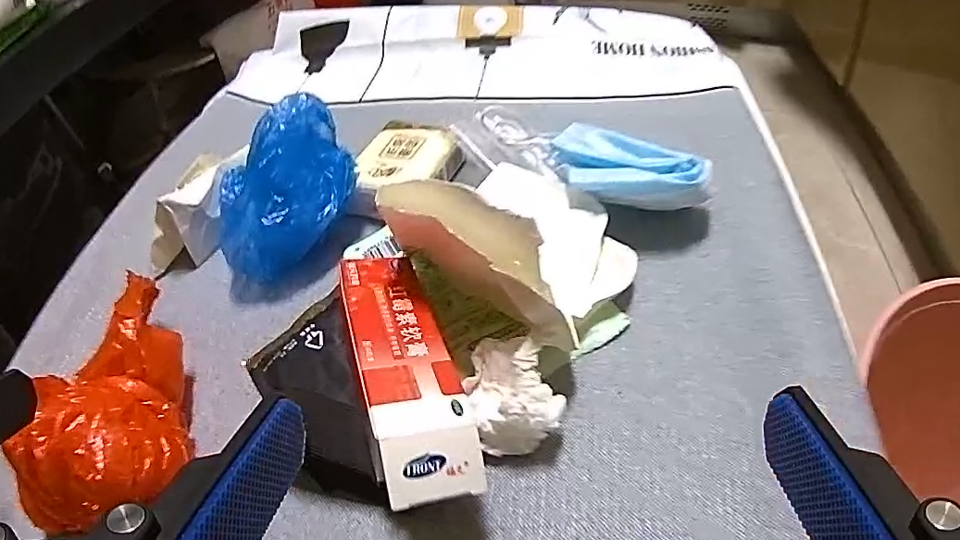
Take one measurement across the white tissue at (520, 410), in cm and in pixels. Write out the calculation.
Actual span ~ 4.7 cm
Opposite edges: (497, 340), (534, 452)
Span in the image = sqrt((534 - 497)**2 + (452 - 340)**2) = 118 px
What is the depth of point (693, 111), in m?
0.387
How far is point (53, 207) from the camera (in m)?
0.396
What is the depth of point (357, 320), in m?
0.211
